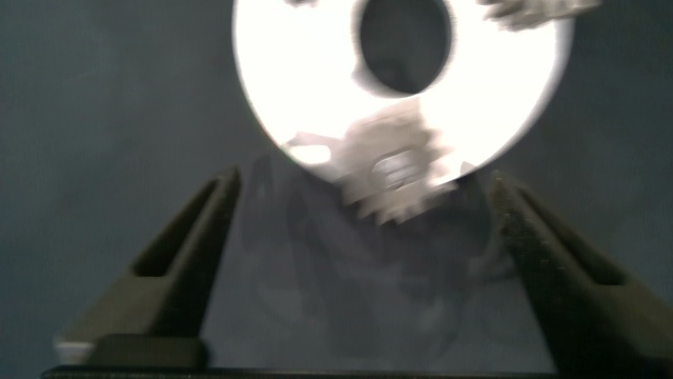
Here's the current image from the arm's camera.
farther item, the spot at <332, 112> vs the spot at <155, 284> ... The spot at <332, 112>
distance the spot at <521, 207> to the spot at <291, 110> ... 10.0 cm
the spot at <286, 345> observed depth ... 19.2 cm
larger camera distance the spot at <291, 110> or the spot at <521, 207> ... The spot at <291, 110>
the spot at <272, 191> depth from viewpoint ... 16.9 cm
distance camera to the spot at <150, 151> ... 16.4 cm
